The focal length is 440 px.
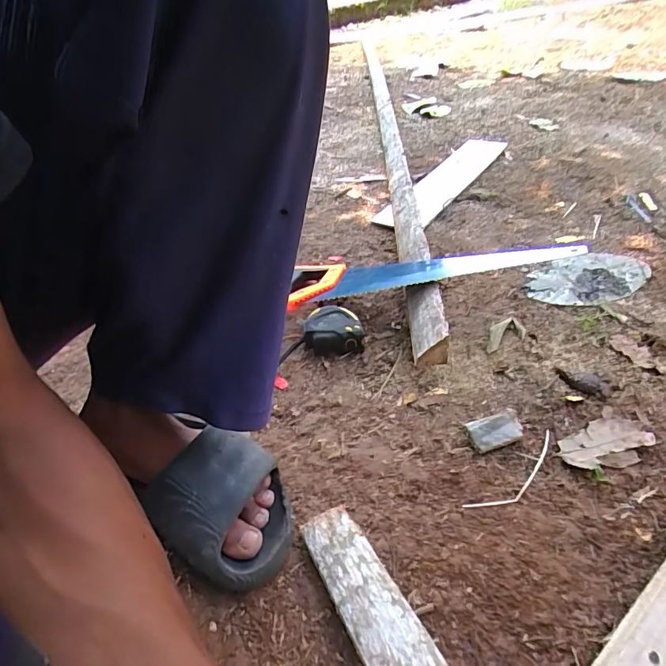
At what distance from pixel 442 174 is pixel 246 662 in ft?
3.242

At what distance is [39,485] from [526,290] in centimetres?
65.6

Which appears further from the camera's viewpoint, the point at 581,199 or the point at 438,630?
the point at 581,199

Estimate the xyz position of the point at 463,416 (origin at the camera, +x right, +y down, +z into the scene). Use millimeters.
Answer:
(152, 97, 513)

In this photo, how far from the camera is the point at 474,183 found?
3.174 feet

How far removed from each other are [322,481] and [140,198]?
1.073 feet

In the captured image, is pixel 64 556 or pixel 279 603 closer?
pixel 64 556

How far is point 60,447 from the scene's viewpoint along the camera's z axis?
0.242 meters

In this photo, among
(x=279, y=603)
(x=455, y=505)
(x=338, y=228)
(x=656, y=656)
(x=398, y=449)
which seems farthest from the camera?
(x=338, y=228)

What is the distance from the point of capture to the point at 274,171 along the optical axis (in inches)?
9.97

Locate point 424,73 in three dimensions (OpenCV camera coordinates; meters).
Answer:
(0.370, -1.053, 1.792)

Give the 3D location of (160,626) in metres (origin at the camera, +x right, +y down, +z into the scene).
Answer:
(-0.097, 0.164, 0.247)

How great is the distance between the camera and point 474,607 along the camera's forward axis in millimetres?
368

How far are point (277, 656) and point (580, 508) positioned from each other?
1.001 ft

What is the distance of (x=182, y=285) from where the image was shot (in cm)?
30.5

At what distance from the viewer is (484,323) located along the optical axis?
24.88 inches

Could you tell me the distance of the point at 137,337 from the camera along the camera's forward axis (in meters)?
0.348

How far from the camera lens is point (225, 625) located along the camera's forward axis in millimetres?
371

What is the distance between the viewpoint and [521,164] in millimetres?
1041

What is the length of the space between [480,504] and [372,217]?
61.5 cm

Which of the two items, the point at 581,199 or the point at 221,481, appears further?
the point at 581,199

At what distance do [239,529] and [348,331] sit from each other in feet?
0.926

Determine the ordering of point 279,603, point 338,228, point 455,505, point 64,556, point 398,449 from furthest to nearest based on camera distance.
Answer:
1. point 338,228
2. point 398,449
3. point 455,505
4. point 279,603
5. point 64,556
